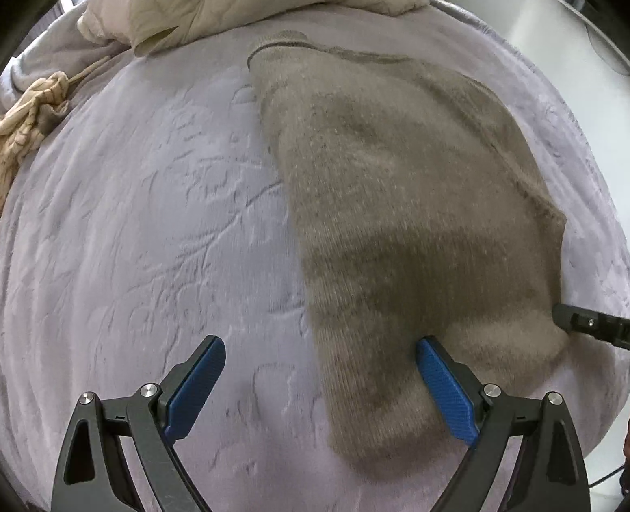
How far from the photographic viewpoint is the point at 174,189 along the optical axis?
6.06 inches

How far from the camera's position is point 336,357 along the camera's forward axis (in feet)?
0.307

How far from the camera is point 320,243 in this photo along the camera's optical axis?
0.338 ft

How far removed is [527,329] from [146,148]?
1.024 ft

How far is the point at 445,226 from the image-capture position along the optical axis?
0.108 metres

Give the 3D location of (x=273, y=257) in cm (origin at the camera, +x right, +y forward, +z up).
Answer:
(-2.4, 14.5, -0.1)

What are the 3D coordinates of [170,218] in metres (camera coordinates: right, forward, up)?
(-0.099, 0.149, 0.026)

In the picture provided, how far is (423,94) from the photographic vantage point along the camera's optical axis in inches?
5.85

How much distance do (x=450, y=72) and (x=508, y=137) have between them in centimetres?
8.0

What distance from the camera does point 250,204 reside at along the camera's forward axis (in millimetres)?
153

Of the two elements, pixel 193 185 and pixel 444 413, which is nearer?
pixel 444 413

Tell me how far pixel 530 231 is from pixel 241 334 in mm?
199

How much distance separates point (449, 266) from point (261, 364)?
11.1cm

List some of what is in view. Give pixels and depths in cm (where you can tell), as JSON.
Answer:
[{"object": "cream quilted cover", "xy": [245, 14]}, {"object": "crumpled beige striped garment", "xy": [25, 124]}, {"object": "taupe knit sweater", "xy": [399, 202], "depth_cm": 10.6}, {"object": "lilac embossed blanket", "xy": [135, 218], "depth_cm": 14.8}]

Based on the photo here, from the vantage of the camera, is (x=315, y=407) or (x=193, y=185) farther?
(x=193, y=185)

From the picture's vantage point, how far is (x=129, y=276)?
137mm

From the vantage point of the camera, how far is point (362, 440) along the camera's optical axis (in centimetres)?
8.6

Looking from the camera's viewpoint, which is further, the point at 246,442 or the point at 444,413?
the point at 246,442
